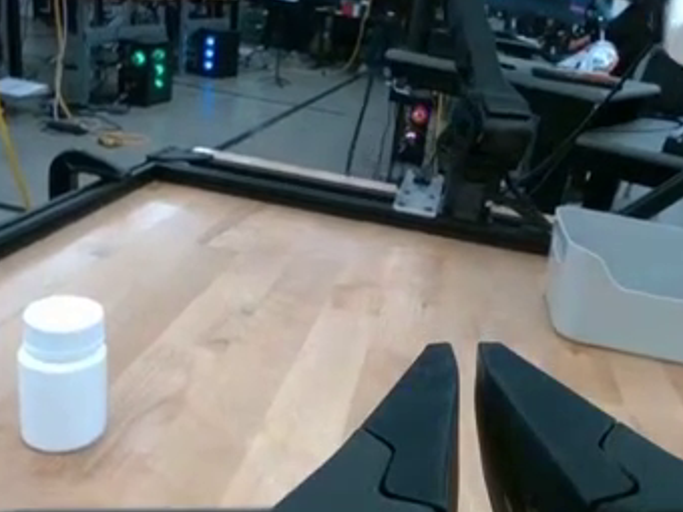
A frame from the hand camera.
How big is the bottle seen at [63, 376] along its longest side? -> 79 mm
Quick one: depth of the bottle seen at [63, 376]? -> 312 mm
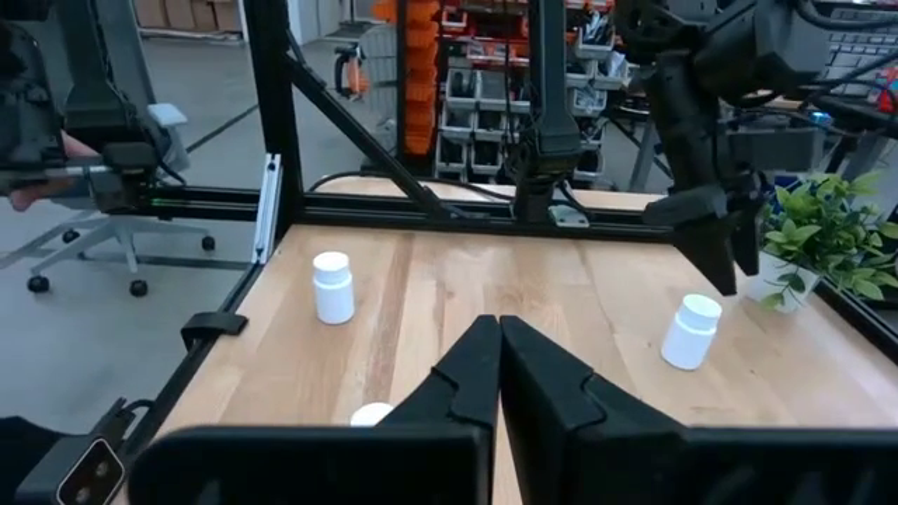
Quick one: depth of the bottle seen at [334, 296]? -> 470 mm
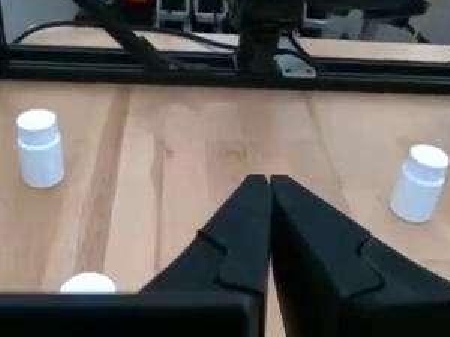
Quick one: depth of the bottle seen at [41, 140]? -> 450 mm
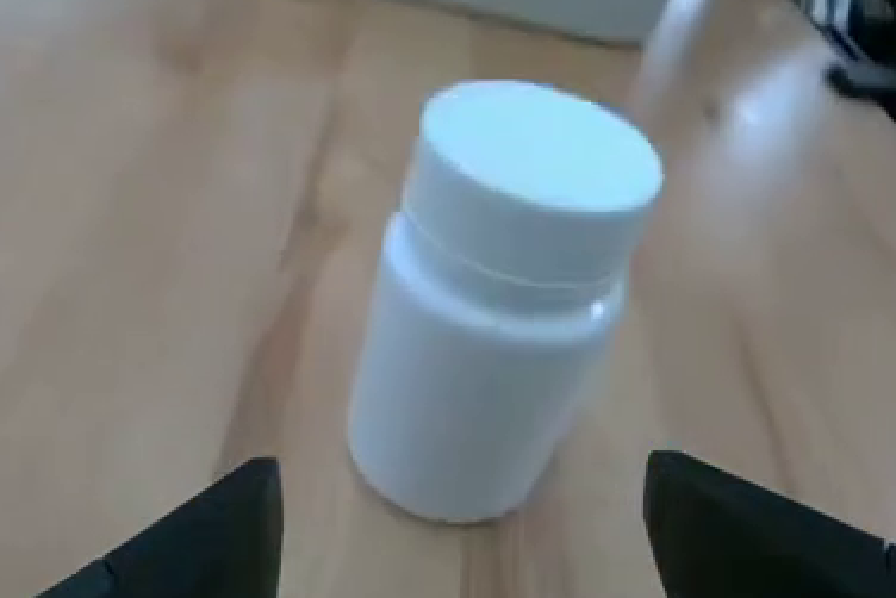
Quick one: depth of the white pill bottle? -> 104 mm
